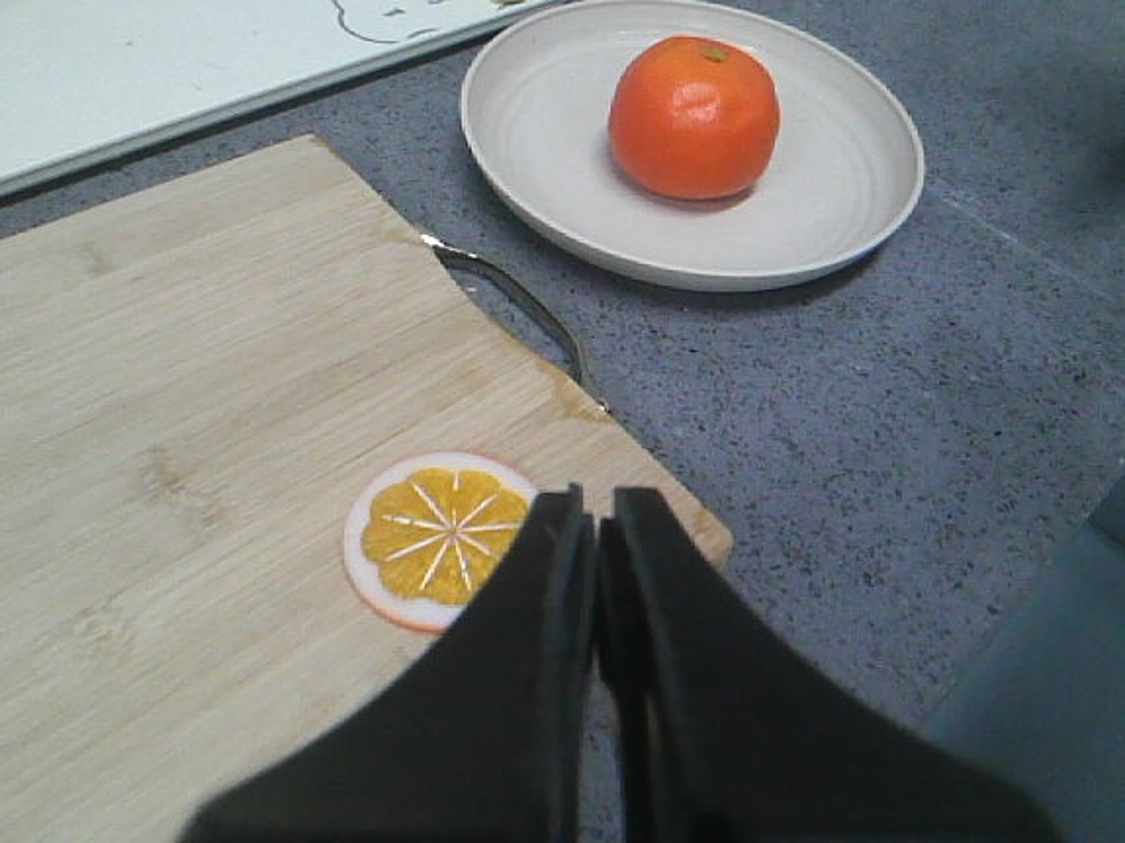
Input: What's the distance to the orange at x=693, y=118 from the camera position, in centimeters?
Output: It's 37.7 centimeters away.
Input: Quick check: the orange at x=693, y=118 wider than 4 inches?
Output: Nope
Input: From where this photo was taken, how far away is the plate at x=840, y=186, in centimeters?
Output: The camera is 43.6 centimeters from the plate at x=840, y=186.
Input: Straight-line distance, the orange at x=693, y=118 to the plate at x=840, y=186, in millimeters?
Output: Straight line: 95 millimeters.
